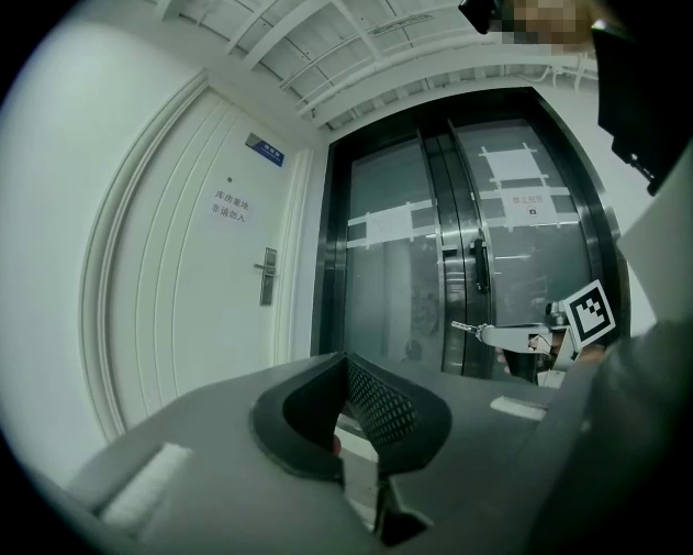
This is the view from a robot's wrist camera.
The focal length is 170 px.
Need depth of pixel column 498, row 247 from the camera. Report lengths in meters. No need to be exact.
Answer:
That's 0.66 m.
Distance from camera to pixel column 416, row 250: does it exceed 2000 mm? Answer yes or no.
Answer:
No
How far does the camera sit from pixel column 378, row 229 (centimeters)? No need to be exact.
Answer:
Somewhere near 110 cm.
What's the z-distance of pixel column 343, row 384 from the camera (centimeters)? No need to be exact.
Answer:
Around 10 cm.
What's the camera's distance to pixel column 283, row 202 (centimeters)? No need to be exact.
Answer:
Around 99 cm.
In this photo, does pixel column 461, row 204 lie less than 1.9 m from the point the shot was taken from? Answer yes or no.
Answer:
Yes
